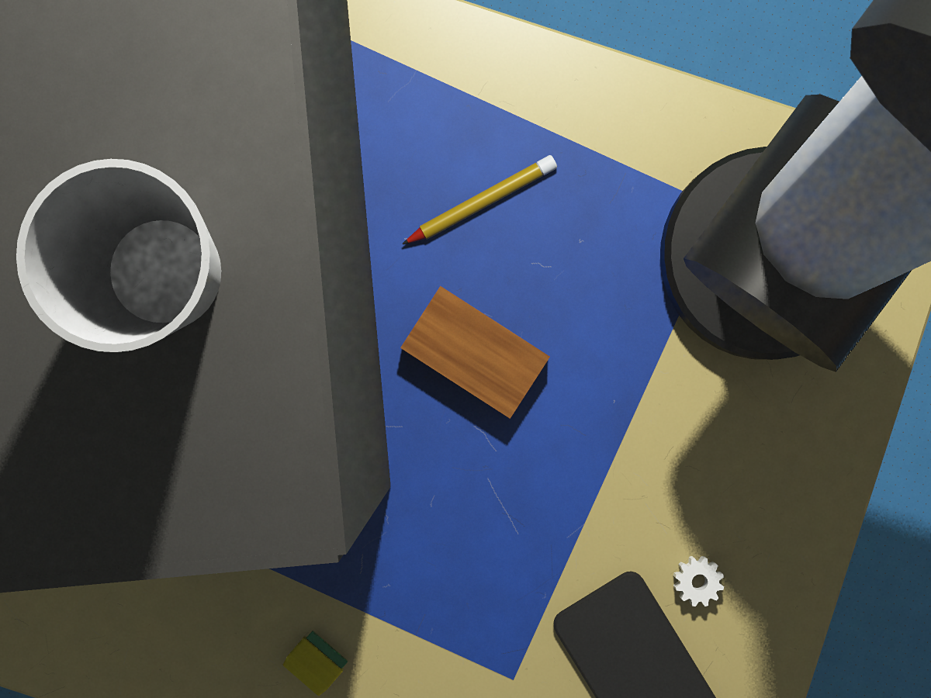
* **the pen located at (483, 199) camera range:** 1.22 meters
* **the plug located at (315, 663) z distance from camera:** 1.22 meters
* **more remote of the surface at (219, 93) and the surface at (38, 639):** The surface at (38, 639)
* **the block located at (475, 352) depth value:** 1.20 meters
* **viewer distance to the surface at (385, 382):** 1.23 meters
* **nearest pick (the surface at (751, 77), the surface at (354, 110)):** The surface at (354, 110)
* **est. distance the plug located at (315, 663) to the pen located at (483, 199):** 0.33 meters
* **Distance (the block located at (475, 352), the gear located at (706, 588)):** 0.22 meters
